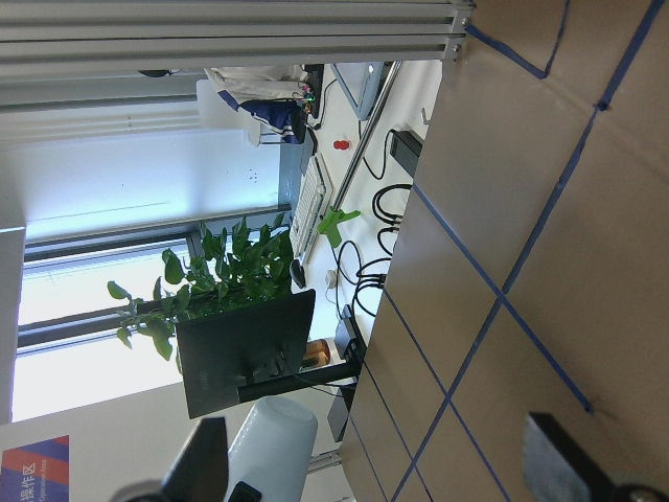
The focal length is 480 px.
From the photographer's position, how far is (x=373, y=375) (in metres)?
1.06

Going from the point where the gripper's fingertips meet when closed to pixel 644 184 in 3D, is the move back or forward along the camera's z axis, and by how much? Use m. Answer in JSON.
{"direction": "forward", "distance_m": 0.241}

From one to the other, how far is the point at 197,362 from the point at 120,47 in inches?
32.54

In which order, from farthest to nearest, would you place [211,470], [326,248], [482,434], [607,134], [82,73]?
[326,248] > [482,434] > [82,73] > [607,134] > [211,470]

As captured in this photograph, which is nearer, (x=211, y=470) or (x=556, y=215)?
(x=211, y=470)

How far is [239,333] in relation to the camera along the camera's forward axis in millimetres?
1114

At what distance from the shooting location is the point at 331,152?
1240mm

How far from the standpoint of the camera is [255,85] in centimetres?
157.8

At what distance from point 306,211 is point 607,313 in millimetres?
1074

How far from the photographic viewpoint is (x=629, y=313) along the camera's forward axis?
17.13 inches

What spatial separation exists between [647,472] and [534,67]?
1.323 feet

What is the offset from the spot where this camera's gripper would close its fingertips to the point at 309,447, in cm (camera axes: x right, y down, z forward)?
(-3.8, 11.5, 26.6)

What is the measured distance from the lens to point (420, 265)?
777 millimetres

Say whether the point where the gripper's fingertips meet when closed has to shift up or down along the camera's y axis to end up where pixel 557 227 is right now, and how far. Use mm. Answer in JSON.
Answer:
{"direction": "up", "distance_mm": 81}

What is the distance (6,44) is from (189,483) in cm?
46.1

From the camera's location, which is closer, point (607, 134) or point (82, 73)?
point (607, 134)

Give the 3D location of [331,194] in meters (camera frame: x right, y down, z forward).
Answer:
(-0.023, -0.145, 1.295)

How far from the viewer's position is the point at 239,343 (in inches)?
45.05

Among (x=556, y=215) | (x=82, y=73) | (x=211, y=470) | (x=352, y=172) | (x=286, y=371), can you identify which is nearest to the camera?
(x=211, y=470)

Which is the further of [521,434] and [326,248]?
[326,248]

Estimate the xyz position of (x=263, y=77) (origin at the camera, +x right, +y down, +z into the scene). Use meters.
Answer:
(-0.246, -0.548, 1.559)

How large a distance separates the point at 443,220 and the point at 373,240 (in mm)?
407

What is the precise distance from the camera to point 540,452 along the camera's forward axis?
13.2 centimetres

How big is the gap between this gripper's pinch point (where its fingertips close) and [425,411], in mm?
740

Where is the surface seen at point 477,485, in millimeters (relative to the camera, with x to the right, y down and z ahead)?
(208, 361, 733)

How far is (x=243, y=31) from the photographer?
0.48 meters

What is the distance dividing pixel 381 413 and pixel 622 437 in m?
0.64
